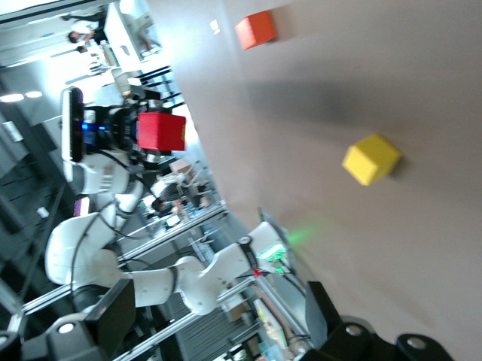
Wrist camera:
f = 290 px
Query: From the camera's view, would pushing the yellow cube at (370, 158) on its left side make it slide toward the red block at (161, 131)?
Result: No.
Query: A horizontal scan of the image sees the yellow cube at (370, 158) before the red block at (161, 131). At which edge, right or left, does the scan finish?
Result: Left.
